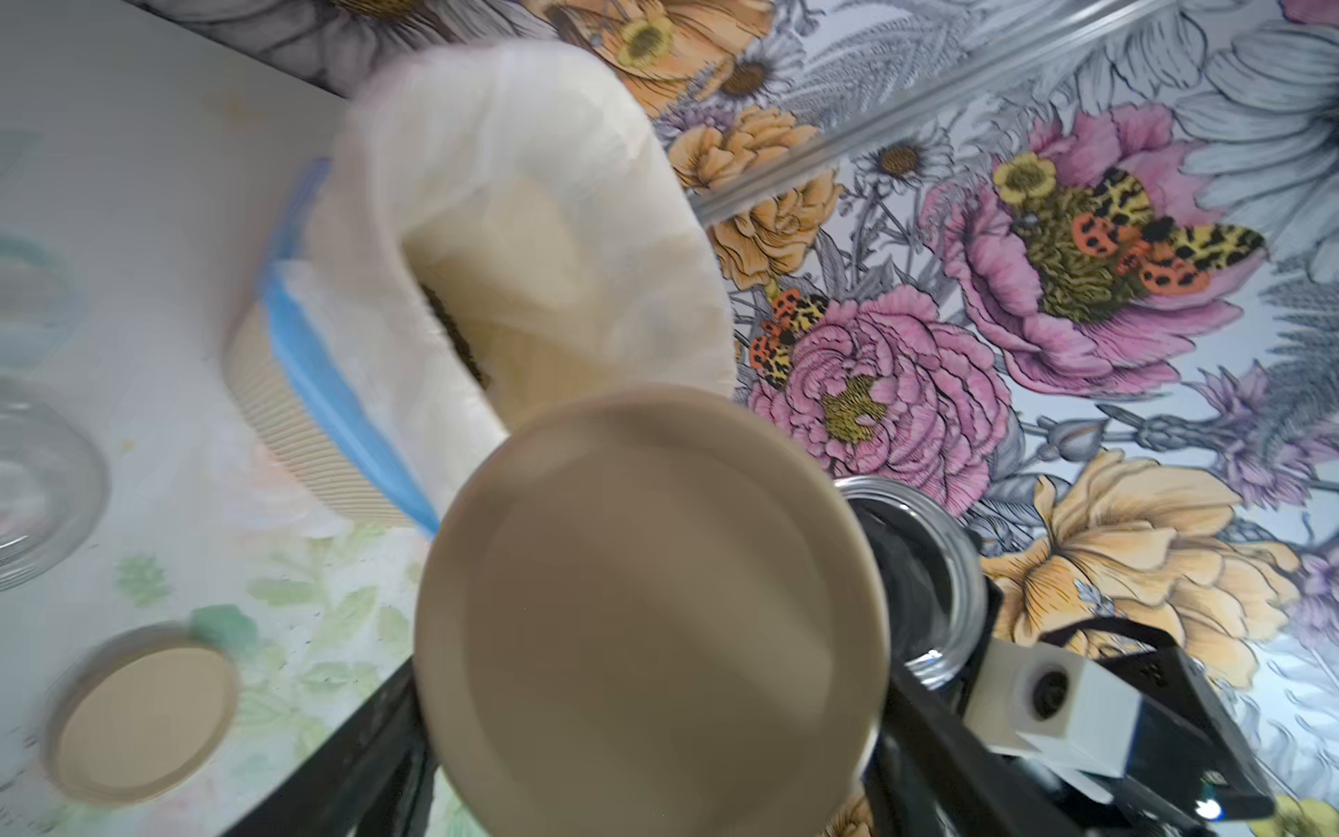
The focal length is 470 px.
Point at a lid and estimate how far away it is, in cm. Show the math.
Location: (141, 725)
Edge pixels: (112, 669), (176, 783)
Apparent size = √((176 - 112)² + (783 - 669)²) = 131 px
Actual size ≈ 8.0 cm
Distance = focal length · actual size / apparent size = 470 · 8.0 / 131 = 28.7 cm
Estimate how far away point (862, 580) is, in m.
0.075
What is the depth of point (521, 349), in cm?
47.4
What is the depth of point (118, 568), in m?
0.297
